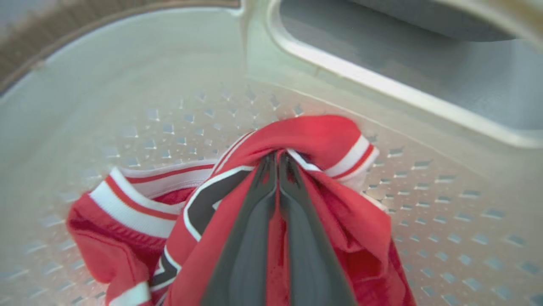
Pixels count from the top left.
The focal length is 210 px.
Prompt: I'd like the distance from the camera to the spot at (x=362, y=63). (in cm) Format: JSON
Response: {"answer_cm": 25.1}

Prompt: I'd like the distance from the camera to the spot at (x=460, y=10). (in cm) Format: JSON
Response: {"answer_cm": 16.6}

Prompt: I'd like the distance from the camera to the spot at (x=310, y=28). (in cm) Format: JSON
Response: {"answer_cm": 26.6}

